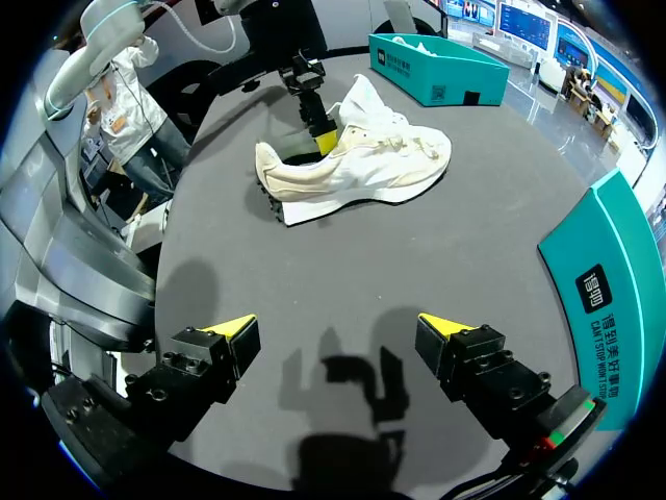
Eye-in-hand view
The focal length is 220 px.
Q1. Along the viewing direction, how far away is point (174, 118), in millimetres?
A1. 1598 mm, roughly.

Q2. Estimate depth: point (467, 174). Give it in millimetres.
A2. I'd say 315 mm.

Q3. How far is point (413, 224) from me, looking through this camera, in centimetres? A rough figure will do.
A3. Its depth is about 28 cm.

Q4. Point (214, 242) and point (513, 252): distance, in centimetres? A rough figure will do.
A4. They're about 45 cm apart.

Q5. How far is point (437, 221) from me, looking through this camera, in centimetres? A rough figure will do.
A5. The depth is 28 cm.

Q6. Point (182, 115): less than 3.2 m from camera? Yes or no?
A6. yes

